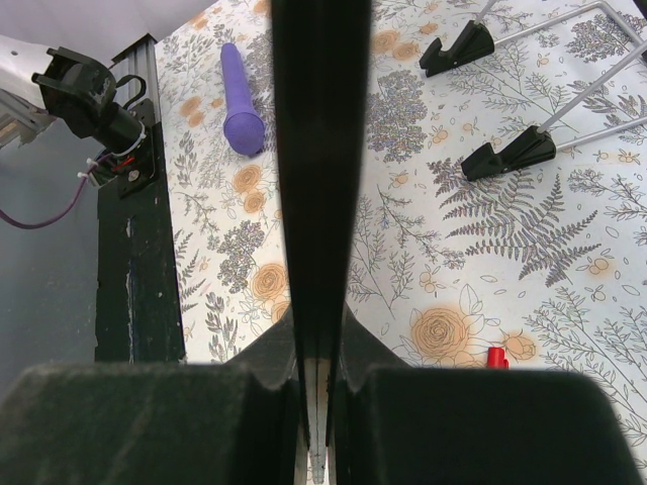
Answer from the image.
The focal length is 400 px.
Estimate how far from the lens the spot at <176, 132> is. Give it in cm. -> 58.6 cm, roughly.
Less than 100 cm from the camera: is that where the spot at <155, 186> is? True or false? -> true
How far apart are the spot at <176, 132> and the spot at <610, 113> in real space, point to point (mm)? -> Close to 529 mm.
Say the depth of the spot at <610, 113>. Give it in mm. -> 327 mm or so.
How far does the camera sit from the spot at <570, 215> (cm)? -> It's roughly 30.4 cm from the lens.
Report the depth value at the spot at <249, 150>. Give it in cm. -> Estimated at 47.6 cm.
